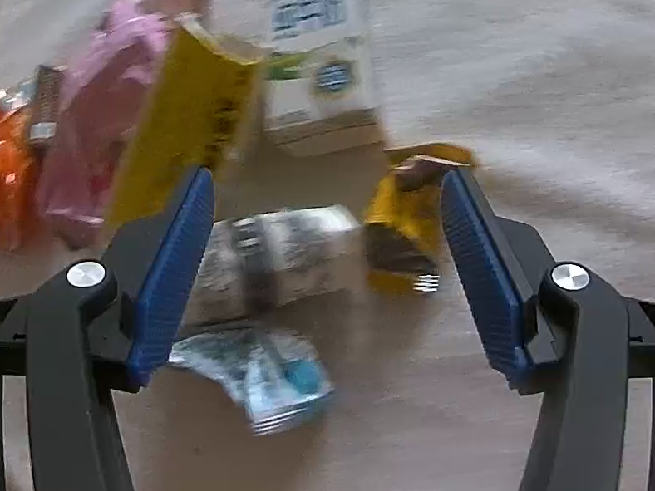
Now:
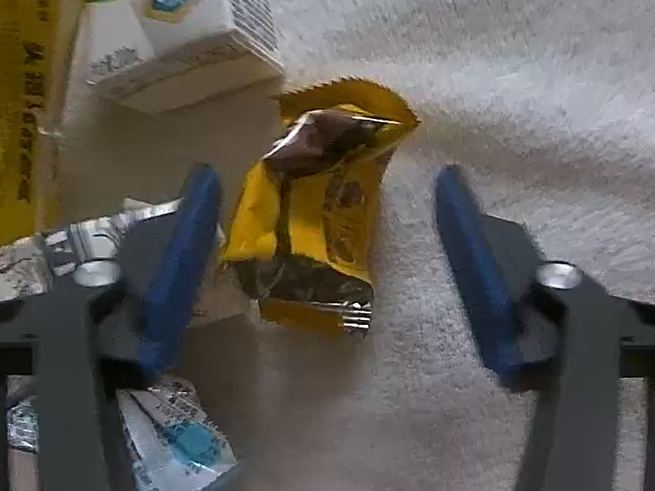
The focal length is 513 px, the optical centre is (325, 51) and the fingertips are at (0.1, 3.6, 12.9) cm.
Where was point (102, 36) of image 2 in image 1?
[280, 101]
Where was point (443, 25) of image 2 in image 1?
[491, 118]
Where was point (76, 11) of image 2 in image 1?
[262, 83]
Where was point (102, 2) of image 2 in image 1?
[280, 80]
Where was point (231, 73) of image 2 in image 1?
[359, 135]
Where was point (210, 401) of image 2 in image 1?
[322, 345]
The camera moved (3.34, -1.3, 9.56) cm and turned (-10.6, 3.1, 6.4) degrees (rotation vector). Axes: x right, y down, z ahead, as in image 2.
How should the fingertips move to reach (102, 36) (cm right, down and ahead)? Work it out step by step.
Match in image 1: (280, 101)
Lens distortion: too large to triangulate
Estimated depth ≈ 14.5 cm
Right of the camera ≈ -6.8 cm
Down from the camera ≈ -0.5 cm
Offset = (right, down, depth) - fingertips = (-6.8, -0.5, 14.5) - (0.1, 3.6, 12.9) = (-6.9, -4.1, 1.6) cm
Between the fingers? no
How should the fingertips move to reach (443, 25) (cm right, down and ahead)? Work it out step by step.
Match in image 1: (491, 118)
Lens distortion: too large to triangulate
Estimated depth ≈ 15.3 cm
Right of the camera = (x - centre x) × depth / focal length = (443 - 325) × 15.3 / 513 = 3.5 cm
Down from the camera = (y - centre y) × depth / focal length = (25 - 51) × 15.3 / 513 = -0.8 cm
Offset = (right, down, depth) - fingertips = (3.5, -0.8, 15.3) - (0.1, 3.6, 12.9) = (3.4, -4.4, 2.4) cm
Between the fingers? no
